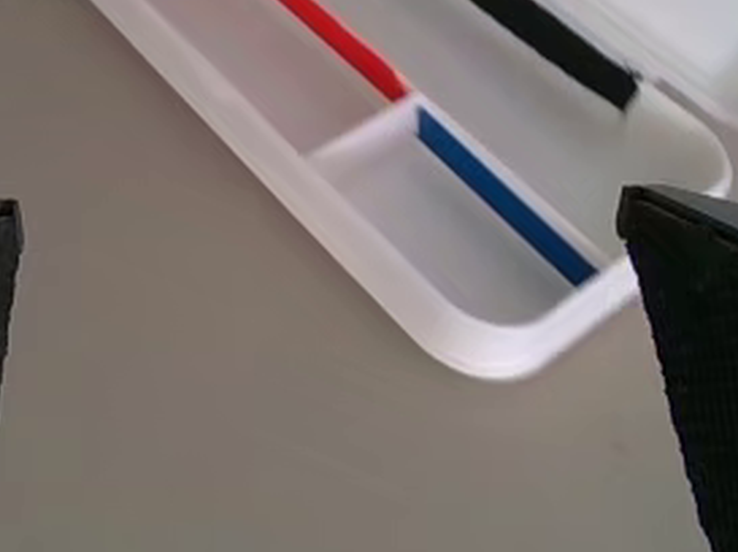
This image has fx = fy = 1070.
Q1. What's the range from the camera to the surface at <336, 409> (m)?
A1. 0.248

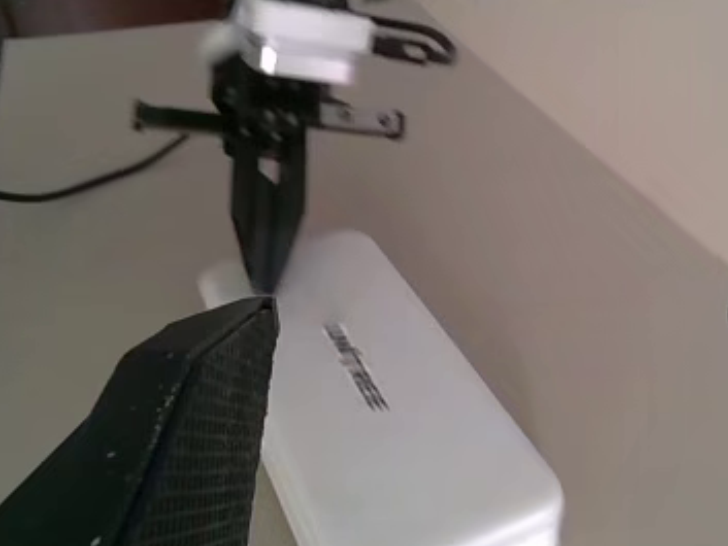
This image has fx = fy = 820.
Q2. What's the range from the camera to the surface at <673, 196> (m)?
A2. 0.521

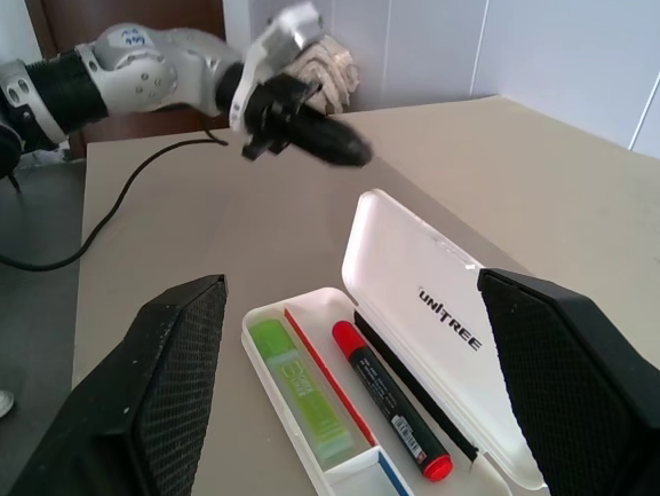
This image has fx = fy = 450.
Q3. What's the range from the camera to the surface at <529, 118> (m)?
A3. 0.842

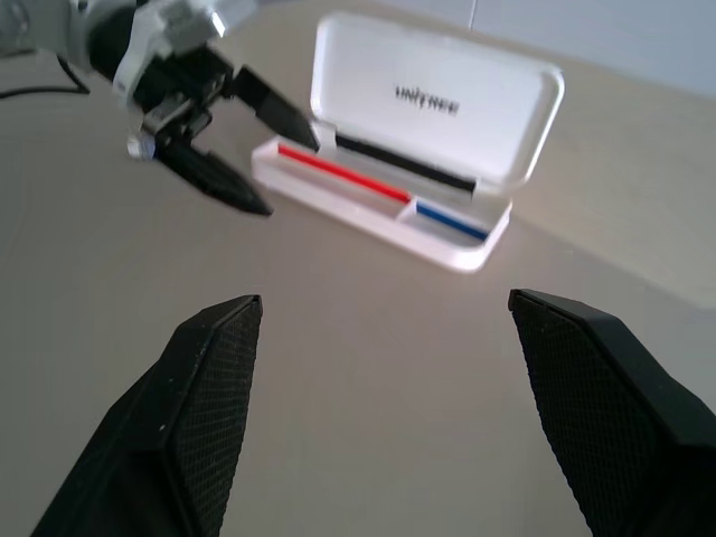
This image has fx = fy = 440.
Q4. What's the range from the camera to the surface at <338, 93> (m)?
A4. 0.402

